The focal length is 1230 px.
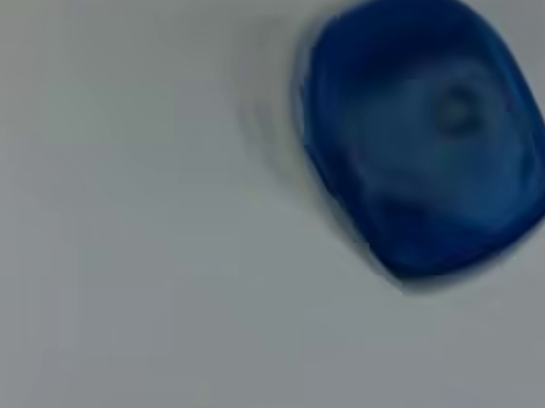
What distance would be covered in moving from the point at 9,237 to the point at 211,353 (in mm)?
64

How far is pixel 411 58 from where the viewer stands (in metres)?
0.307

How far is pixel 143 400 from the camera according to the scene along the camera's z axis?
1.145ft

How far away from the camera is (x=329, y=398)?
355mm

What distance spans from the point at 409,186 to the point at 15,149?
0.351 ft

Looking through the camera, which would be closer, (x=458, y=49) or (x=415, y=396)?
(x=458, y=49)

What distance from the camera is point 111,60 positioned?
33.2cm

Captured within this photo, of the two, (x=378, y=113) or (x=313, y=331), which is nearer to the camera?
(x=378, y=113)

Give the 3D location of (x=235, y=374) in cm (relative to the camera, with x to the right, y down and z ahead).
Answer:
(-1.0, 4.7, 35.1)

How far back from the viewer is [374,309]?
351 millimetres

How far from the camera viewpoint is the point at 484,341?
35.6 cm

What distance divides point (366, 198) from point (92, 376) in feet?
0.319

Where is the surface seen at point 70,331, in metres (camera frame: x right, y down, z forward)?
(-0.055, 0.035, 0.343)

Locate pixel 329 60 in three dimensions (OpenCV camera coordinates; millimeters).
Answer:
(14, -36, 307)

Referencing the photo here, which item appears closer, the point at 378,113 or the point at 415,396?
the point at 378,113

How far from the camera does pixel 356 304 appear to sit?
13.80 inches

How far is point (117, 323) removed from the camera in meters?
0.344

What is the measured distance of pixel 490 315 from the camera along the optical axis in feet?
1.164

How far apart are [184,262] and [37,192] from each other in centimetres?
4.4

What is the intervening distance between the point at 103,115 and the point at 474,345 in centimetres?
12.4
